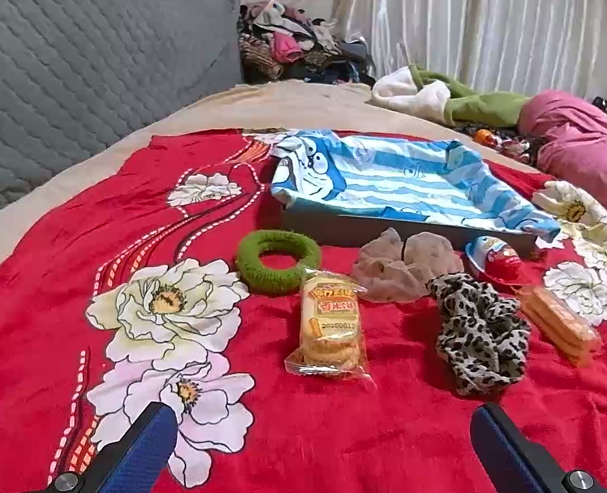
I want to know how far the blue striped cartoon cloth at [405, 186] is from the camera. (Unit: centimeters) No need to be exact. Its depth is about 50 centimeters.
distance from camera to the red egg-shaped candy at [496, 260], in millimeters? It's about 300 millimeters away.
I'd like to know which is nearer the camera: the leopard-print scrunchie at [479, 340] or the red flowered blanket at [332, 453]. It looks like the red flowered blanket is nearer.
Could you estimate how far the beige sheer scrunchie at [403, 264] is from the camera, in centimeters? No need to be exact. 28 centimeters.
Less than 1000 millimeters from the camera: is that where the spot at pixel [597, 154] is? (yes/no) Yes
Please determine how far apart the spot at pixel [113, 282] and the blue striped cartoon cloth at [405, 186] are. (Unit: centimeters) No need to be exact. ~41 centimeters
